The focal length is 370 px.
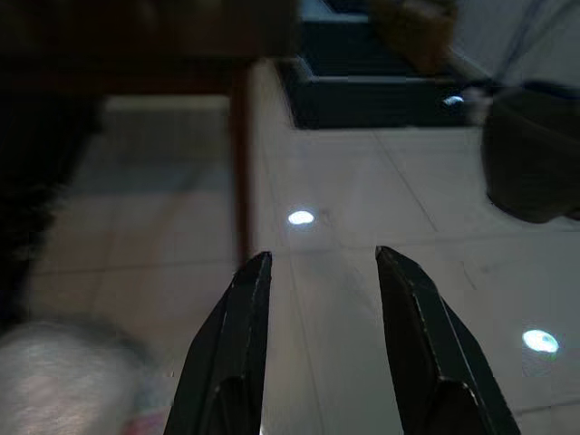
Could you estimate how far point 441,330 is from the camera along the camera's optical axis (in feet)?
0.240

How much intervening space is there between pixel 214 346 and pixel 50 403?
0.622 metres

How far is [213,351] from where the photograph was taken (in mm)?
72

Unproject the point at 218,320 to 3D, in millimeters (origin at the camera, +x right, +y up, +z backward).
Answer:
(-16, -22, -80)

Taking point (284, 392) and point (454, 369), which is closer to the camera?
point (454, 369)

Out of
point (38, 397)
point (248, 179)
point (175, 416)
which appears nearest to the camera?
point (175, 416)

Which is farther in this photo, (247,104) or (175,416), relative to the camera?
(247,104)

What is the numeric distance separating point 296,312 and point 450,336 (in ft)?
3.100

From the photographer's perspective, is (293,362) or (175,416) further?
(293,362)

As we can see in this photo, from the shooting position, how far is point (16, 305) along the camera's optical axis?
0.894 meters

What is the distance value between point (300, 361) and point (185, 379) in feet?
2.923

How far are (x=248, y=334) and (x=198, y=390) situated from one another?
1.4cm

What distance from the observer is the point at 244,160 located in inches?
27.93

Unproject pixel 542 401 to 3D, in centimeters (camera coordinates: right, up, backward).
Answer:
(56.9, -41.9, -84.1)

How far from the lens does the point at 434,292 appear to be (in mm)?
84

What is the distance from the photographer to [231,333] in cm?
7.5

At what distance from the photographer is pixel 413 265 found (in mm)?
97

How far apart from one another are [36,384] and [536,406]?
3.241ft

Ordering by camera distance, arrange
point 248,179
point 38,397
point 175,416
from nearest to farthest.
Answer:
point 175,416 < point 38,397 < point 248,179

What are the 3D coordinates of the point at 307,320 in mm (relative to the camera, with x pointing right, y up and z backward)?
(40, -269, -972)

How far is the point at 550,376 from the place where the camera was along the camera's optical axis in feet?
2.852

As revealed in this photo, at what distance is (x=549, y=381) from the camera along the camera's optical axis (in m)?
0.863
